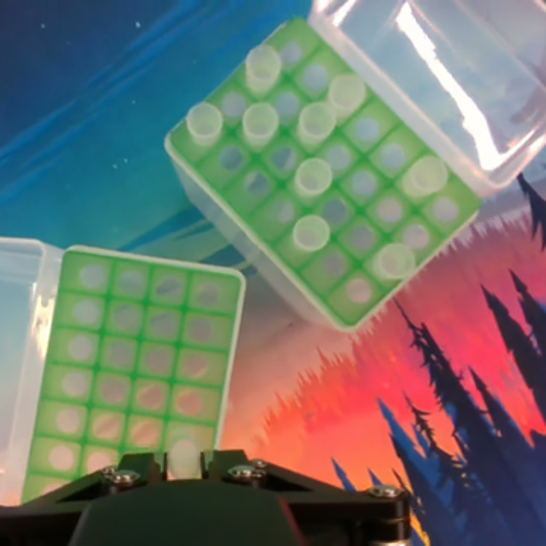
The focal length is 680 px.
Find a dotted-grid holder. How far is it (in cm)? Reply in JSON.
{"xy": [146, 313], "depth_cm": 31.4}
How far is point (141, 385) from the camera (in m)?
0.313
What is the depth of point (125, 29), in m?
0.456
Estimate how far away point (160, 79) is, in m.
0.454
